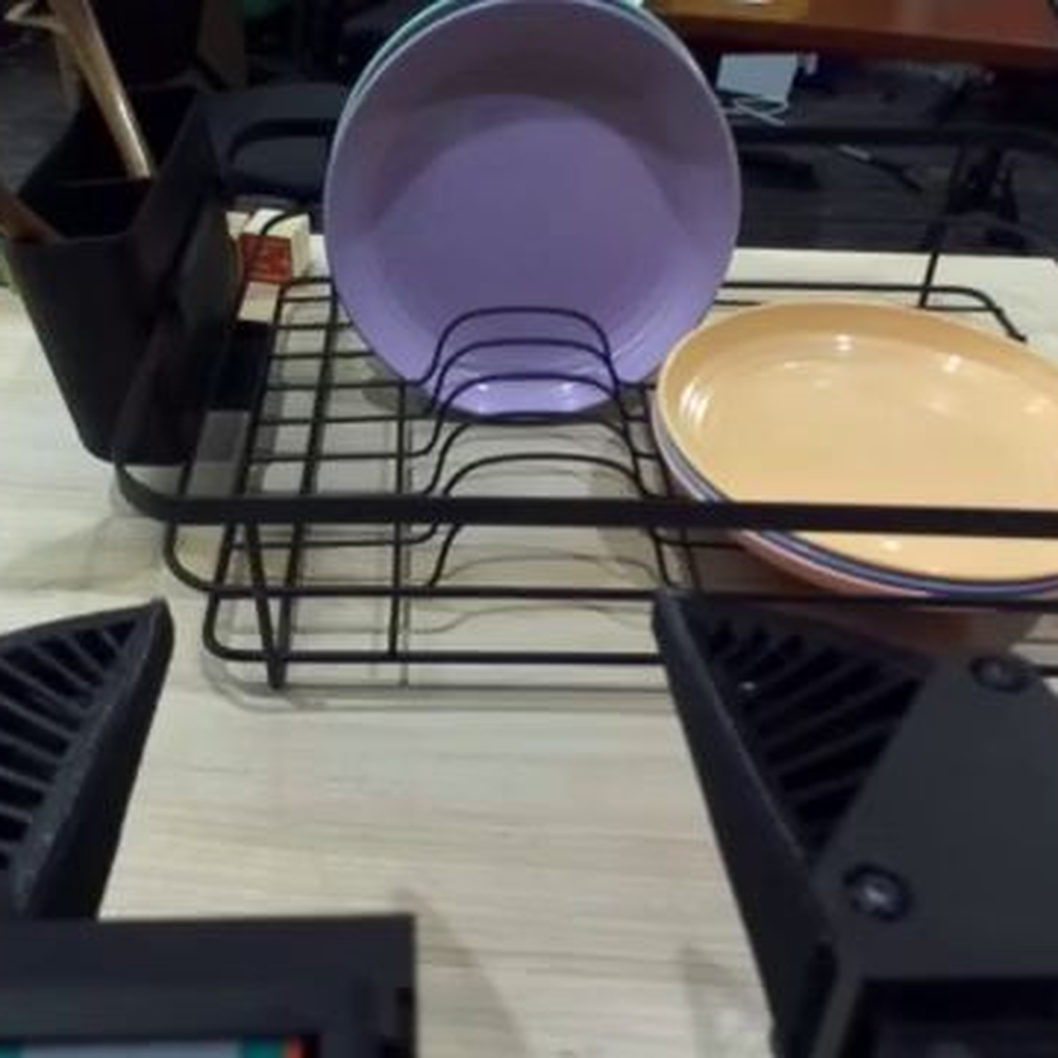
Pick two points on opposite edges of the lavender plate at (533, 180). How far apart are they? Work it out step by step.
Actual size ≈ 17.5 cm
Opposite edges: (327, 207), (739, 207)
Apparent size = 739 - 327 = 412 px
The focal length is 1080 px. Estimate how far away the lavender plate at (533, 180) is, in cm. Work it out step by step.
Distance from the camera = focal length * actual size / apparent size = 1080 * 17.5 / 412 = 45.9 cm
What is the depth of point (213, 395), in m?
0.438
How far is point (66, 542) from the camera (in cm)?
43.3
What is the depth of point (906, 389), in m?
0.452
